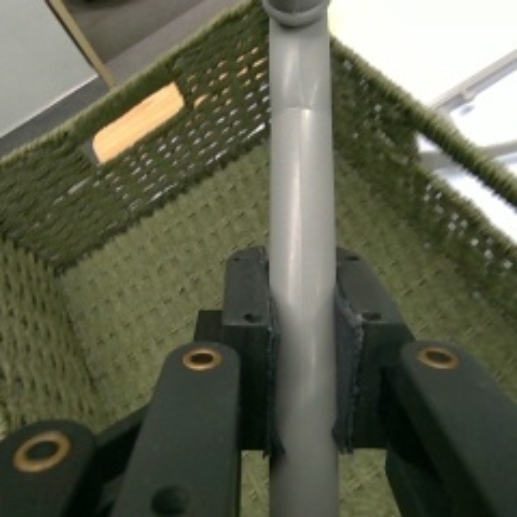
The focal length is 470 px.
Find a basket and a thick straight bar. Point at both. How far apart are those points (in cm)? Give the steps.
Basket: at (95, 242), depth ≈ 38.7 cm
Thick straight bar: at (302, 231), depth ≈ 9.3 cm
Difference in the image plane ≈ 13.4 cm
Depth difference = 38.7 − 9.3 = 29.4 cm
Total distance = √(difference in the image plane² + depth difference²) = √(13.4² + 29.4²) = 32.3 cm
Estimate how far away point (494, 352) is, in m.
0.274
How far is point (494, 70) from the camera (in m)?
0.369
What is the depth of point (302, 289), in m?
0.091
